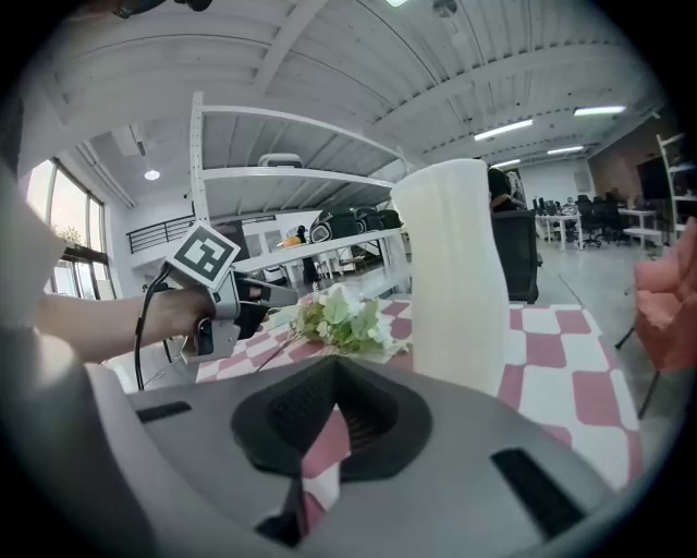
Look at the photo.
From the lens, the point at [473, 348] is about 0.094 m away.
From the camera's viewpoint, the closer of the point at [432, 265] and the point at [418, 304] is the point at [432, 265].
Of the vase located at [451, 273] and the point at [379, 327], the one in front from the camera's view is the vase located at [451, 273].
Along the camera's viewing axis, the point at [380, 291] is 1.164 m out.
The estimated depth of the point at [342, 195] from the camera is 1.350 m.
